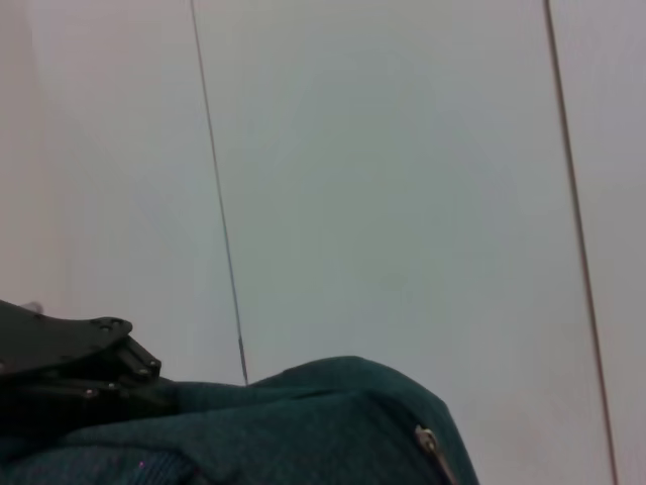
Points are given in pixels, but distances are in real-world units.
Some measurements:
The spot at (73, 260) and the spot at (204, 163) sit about 0.320 metres from each other.
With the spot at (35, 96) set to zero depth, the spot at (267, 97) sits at -0.292 metres.
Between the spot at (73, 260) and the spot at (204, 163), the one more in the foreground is the spot at (204, 163).
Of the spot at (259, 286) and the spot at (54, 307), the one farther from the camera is the spot at (54, 307).
